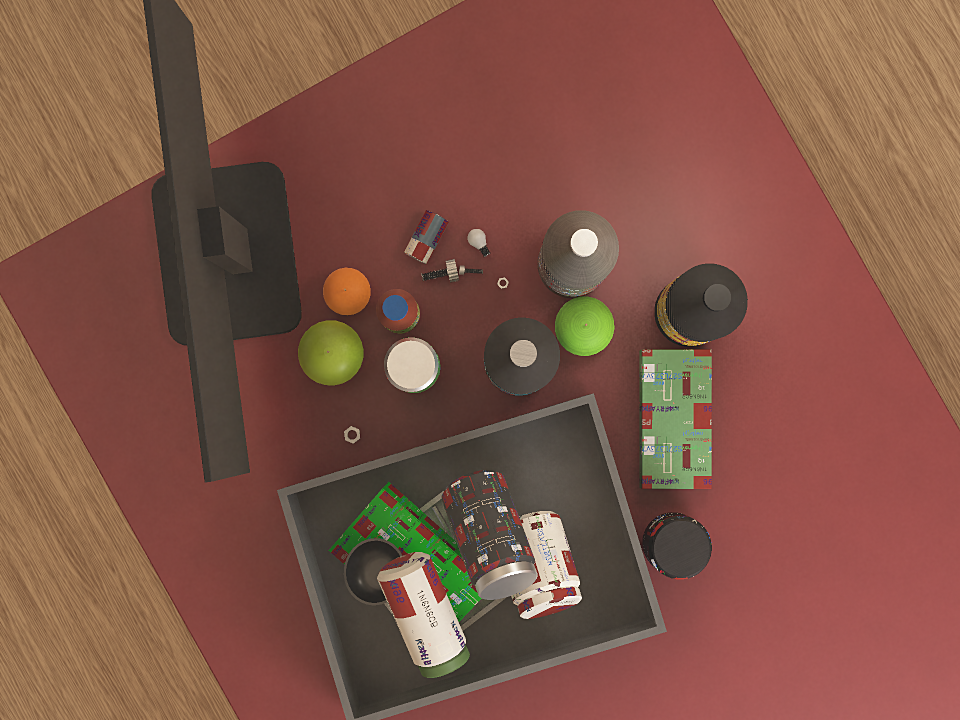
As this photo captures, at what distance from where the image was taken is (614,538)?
2520 mm

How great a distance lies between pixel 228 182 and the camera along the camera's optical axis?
2.53 m

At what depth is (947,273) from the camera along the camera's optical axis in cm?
332.4

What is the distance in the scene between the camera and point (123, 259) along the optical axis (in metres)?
2.53

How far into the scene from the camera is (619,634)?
95.72 inches

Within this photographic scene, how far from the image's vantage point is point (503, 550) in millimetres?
2328

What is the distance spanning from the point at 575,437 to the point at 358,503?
11.30 inches

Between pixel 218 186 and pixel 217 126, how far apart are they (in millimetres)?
831

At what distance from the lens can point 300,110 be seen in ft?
8.33

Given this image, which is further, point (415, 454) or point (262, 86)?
point (262, 86)

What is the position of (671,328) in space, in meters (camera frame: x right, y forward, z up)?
(0.230, 2.397, 0.038)

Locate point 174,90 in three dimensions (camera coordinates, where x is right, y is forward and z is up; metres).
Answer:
(-0.338, 2.208, 0.299)

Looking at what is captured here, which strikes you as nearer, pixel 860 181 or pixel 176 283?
pixel 176 283

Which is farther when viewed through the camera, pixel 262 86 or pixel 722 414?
pixel 262 86

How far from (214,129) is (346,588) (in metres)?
1.09

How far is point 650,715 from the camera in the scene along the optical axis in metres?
2.52

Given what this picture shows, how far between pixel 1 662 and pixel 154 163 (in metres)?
0.87
